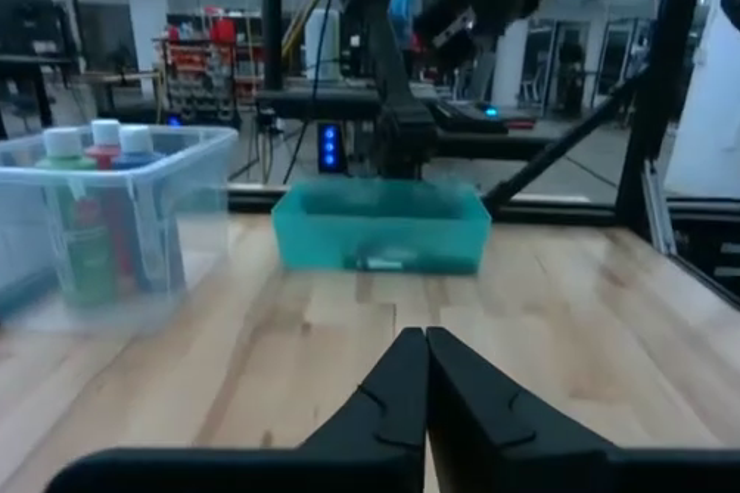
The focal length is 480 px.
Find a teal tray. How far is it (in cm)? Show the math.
Location: (353, 223)
Edge pixels: (273, 221), (488, 229)
Size in the image = √((488 − 273)² + (229 − 221)²) = 215 px
Actual size ≈ 24.5 cm
Distance from the camera = focal length × actual size / size in the image = 480 × 24.5 / 215 = 54.7 cm
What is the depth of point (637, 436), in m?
0.33
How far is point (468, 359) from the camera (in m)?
0.09
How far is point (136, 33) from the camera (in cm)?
401.6
